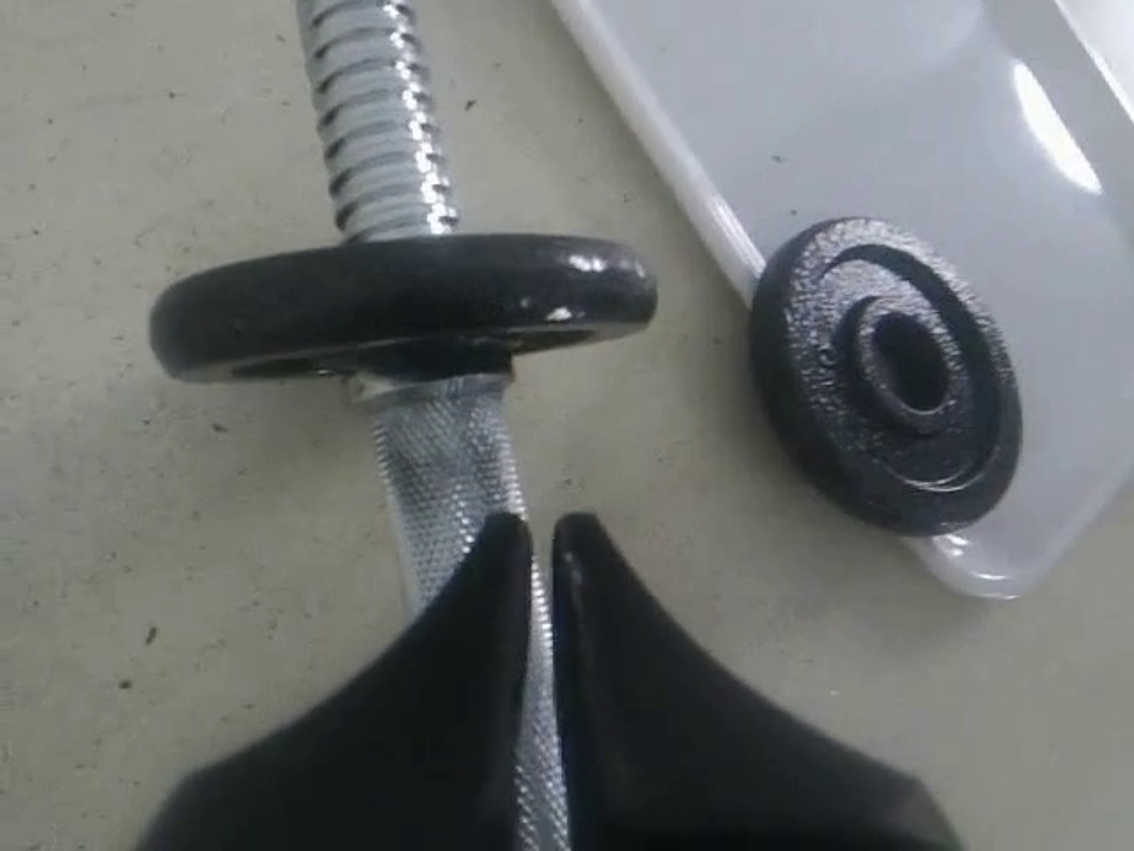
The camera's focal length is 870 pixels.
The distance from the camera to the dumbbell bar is 15 centimetres.
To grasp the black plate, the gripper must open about 9 centimetres.
